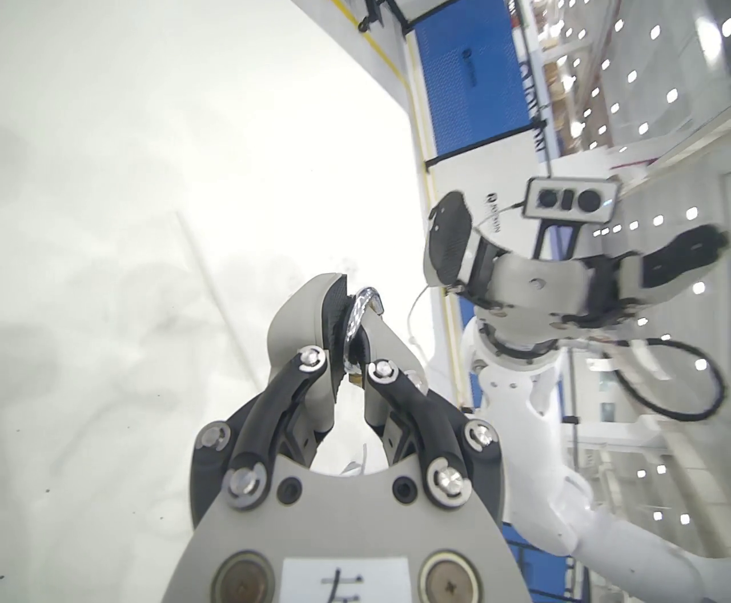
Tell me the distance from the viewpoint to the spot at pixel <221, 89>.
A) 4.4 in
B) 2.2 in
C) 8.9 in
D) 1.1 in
C)
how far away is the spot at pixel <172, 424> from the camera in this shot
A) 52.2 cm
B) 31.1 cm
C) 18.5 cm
C)
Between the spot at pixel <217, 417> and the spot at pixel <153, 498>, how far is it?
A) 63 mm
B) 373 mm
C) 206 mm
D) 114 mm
A)
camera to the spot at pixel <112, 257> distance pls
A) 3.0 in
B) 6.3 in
B)
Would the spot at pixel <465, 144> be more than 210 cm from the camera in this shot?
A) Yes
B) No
A)
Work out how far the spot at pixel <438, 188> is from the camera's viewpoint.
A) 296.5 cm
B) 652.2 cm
A)
